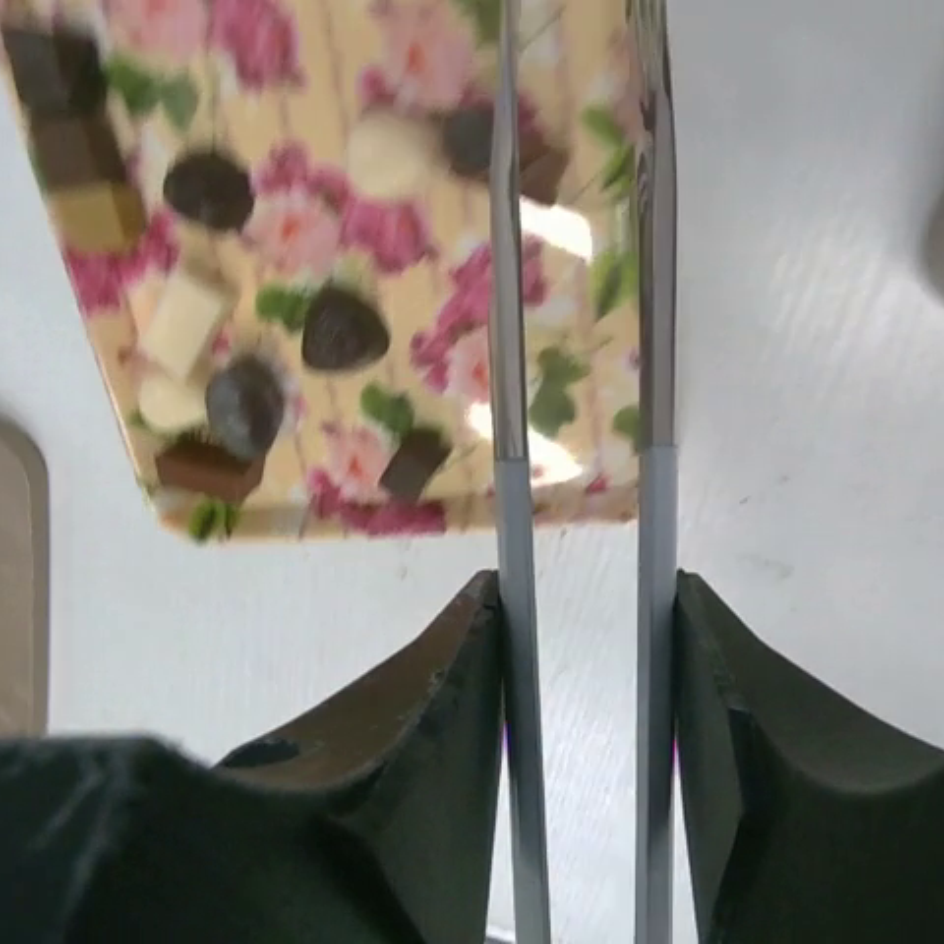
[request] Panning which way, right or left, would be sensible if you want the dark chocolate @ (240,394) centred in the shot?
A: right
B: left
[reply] B: left
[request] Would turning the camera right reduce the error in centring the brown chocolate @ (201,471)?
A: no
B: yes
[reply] A: no
